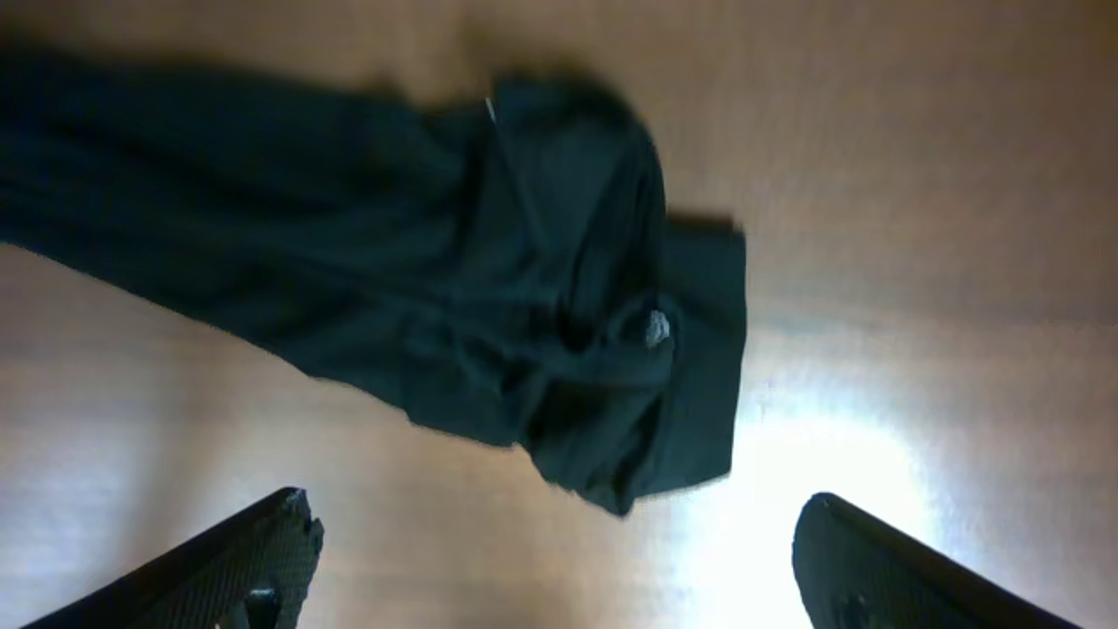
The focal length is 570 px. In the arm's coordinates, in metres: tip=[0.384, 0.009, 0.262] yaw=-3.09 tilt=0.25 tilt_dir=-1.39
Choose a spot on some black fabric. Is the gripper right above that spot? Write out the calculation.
Black fabric: pixel (441, 254)
Where the gripper would land: (570, 294)
Error right in the picture ~ -0.079 m
Error up in the picture ~ 0.024 m
Picture right, in the arm's axes = (cos(yaw), sin(yaw)) = (cos(-3.09), sin(-3.09)) = (-0.999, -0.052)
Picture up, in the arm's axes = (-sin(yaw), cos(yaw)) = (0.052, -0.999)
Move = error right * picture right + error up * picture up = -0.079 * (-0.999, -0.052) + 0.024 * (0.052, -0.999) = (0.080, -0.020) m
New position = tip + move = (0.384, 0.009) + (0.080, -0.020) = (0.464, -0.011) m
Distance to move = sqrt(0.080**2 + (-0.020)**2) = 0.082 m
Lined up (within 0.02 m)? 0.082 >= 0.02, so no
